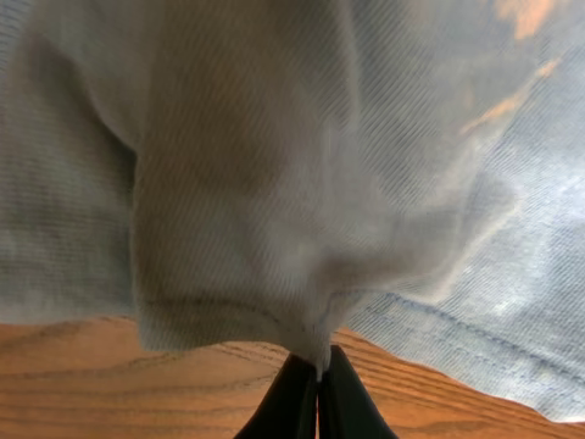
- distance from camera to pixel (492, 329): 0.110 meters
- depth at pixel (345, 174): 0.087 meters
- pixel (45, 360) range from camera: 0.118 meters
